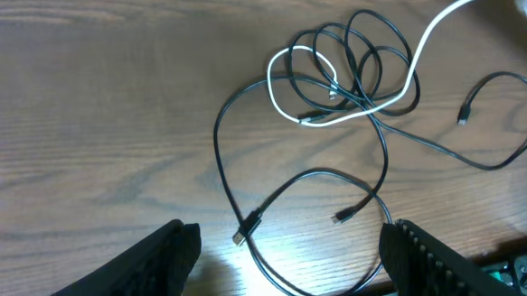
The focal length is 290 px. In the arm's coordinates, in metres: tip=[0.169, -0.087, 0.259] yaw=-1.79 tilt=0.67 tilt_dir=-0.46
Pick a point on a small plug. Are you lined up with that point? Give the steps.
Small plug: at (251, 222)
Going straight down, the gripper lands at: (247, 203)
Gap right in the picture ≈ 0.006 m
Gap up in the picture ≈ -0.021 m
Picture right, in the arm's axes = (cos(yaw), sin(yaw)) = (cos(-1.79), sin(-1.79)) = (-0.217, -0.976)
Picture up, in the arm's axes = (-sin(yaw), cos(yaw)) = (0.976, -0.217)
Move = gap right × picture right + gap up × picture up = 0.006 × (-0.217, -0.976) + (-0.021) × (0.976, -0.217) = (-0.022, -0.001) m
Target = tip + move = (0.169, -0.087) + (-0.022, -0.001) = (0.147, -0.088) m
Distance to move = √((-0.022)² + (-0.001)²) = 0.022 m
Lined up (within 0.02 m)? 0.022 ≥ 0.02, so no
